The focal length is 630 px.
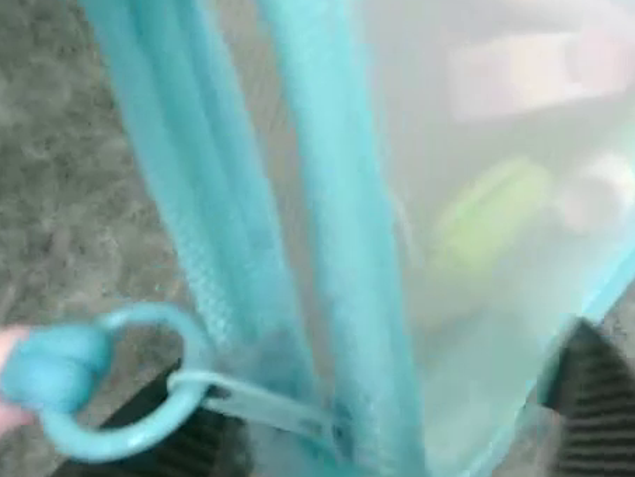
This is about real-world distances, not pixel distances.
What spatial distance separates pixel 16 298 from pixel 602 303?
17.6cm

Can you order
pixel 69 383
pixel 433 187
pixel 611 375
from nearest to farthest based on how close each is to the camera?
1. pixel 69 383
2. pixel 611 375
3. pixel 433 187

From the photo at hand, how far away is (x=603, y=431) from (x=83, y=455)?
7.3 cm

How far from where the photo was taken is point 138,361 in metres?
0.157

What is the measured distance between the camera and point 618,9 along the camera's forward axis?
20.7 cm

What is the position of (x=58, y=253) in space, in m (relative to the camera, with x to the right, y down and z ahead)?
(-0.060, 0.003, 0.150)

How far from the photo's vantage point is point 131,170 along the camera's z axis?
0.155 m

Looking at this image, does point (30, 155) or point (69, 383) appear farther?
point (30, 155)

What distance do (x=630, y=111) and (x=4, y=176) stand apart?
0.617ft

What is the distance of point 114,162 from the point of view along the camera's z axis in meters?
0.154

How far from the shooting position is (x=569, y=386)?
0.346 feet

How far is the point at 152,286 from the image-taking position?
0.517ft

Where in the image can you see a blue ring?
(118, 378)

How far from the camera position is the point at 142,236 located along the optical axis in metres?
0.156

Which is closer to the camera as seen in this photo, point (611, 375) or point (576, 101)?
point (611, 375)

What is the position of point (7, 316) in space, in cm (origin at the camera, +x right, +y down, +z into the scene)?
(-6.9, 1.7, 14.6)

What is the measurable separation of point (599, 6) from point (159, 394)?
0.186m

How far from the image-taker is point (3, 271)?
14.6cm
